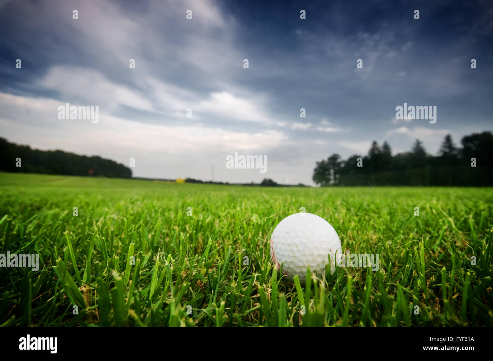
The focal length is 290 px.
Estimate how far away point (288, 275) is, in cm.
16.6
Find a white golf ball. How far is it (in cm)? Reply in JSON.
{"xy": [304, 245], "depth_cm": 17.0}
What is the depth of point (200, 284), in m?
0.157
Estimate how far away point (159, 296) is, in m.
0.142
